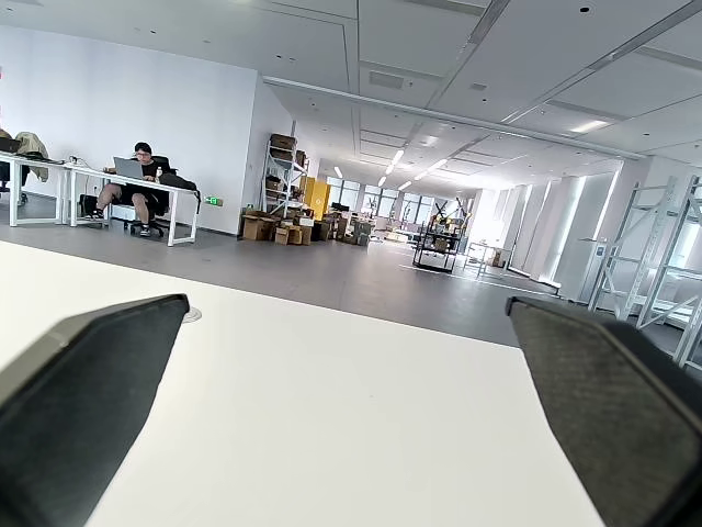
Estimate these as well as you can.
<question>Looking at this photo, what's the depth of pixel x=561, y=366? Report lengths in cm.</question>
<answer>7.3</answer>
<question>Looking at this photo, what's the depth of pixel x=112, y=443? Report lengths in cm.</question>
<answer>6.6</answer>
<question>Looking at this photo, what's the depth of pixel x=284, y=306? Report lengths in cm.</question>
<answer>49.4</answer>
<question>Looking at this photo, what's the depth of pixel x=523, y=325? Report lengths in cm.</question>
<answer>8.9</answer>
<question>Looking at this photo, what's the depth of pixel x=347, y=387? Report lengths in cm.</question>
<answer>30.8</answer>
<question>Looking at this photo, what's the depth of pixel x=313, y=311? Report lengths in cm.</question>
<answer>49.5</answer>
